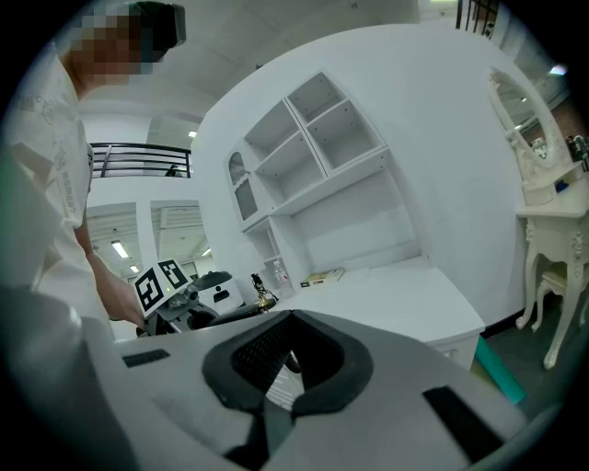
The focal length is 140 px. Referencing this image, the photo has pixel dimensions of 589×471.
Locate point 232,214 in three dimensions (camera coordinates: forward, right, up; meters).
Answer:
(1.363, -0.654, 0.237)

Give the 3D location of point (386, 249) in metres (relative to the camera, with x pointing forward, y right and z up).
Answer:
(0.679, 0.494, -0.066)

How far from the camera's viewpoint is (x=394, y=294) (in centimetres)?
38.6

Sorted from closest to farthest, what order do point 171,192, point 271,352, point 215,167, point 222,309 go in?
1. point 271,352
2. point 222,309
3. point 215,167
4. point 171,192

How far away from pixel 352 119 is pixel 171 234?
12.912 ft

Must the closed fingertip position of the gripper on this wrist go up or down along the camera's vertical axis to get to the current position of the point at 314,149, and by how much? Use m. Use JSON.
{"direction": "up", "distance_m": 0.471}

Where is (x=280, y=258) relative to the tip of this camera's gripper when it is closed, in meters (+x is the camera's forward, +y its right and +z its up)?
(0.688, -0.080, -0.071)

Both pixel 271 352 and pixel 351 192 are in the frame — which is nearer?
pixel 271 352

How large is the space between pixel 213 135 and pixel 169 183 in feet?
3.656

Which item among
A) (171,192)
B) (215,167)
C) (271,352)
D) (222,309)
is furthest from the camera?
(171,192)

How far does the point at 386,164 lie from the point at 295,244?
69.3 centimetres

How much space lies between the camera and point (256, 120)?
1014 millimetres

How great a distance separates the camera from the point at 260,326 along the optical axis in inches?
3.27

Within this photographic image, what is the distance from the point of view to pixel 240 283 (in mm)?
1459

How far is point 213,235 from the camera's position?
1685 mm

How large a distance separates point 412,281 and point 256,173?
974mm

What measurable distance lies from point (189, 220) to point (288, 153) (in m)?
2.911

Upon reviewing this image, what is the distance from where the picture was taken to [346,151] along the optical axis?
716mm

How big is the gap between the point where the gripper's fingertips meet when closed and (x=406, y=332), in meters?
0.319

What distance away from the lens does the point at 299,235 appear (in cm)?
97.1

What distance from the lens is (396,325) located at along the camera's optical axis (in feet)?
0.854

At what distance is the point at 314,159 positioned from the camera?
32.67 inches

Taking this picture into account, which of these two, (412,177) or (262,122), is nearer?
(412,177)

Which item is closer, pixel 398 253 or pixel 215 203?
pixel 398 253

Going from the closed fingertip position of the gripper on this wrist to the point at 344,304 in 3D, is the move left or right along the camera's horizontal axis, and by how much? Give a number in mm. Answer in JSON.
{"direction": "right", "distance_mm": 186}

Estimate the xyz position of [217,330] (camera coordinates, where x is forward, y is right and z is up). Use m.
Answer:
(0.068, -0.047, -0.056)

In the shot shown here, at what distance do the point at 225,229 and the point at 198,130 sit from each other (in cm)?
205.4
